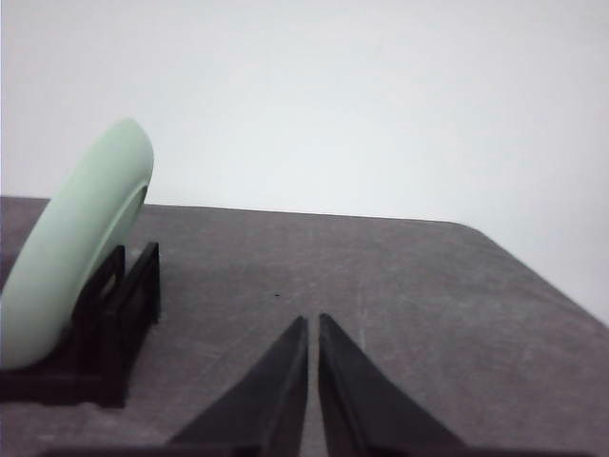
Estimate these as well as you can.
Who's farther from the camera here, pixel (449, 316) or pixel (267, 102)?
pixel (267, 102)
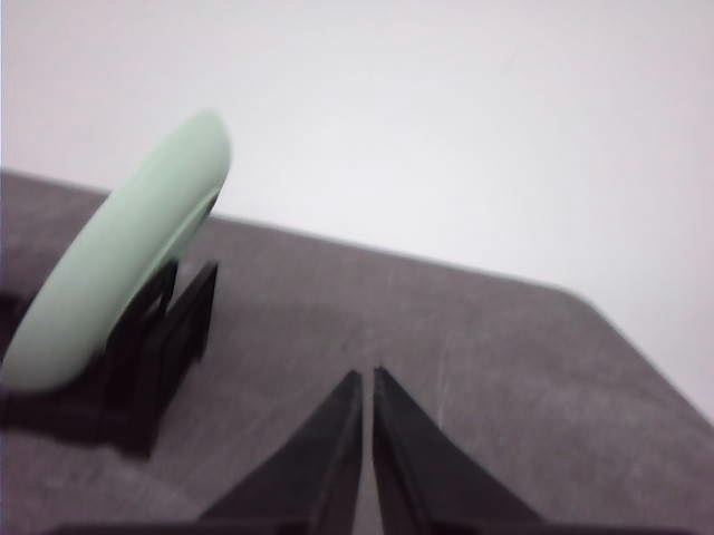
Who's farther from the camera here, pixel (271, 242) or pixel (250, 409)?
pixel (271, 242)
